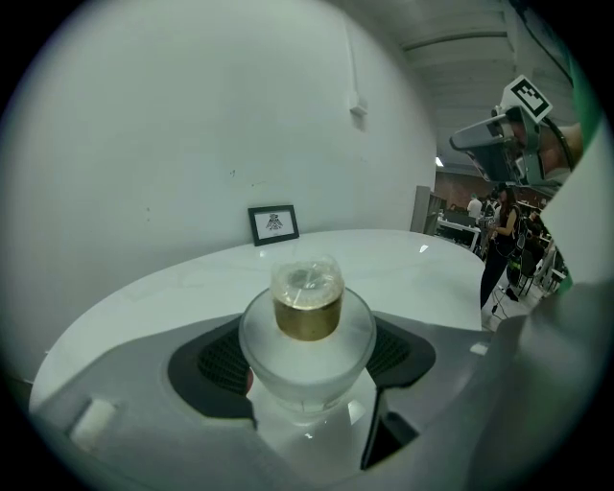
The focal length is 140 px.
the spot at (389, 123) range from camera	66.0 centimeters
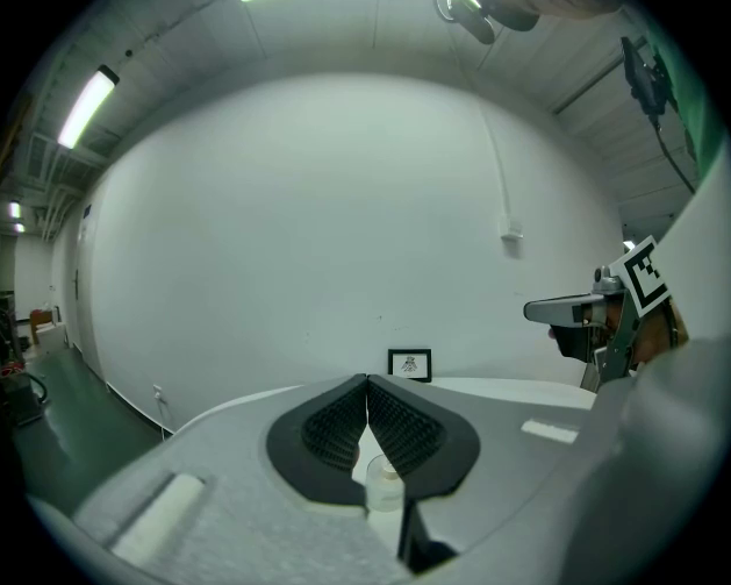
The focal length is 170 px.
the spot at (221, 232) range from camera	58.0 centimeters
